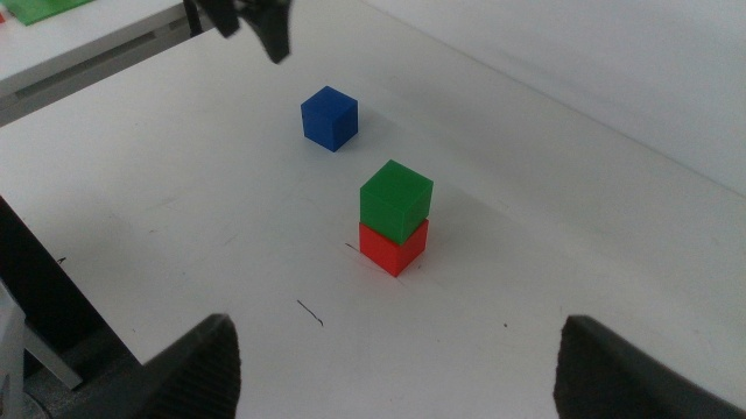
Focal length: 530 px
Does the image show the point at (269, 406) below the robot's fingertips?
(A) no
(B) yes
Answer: (B) yes
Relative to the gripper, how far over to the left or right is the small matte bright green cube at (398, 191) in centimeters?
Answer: 1.7cm to the right
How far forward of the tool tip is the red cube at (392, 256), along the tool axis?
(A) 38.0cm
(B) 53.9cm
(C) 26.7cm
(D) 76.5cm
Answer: (A) 38.0cm
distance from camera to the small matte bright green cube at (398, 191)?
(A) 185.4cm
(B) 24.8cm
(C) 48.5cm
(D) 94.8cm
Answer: (C) 48.5cm
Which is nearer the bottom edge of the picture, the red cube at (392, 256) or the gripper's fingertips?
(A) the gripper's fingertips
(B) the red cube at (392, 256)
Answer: (A) the gripper's fingertips
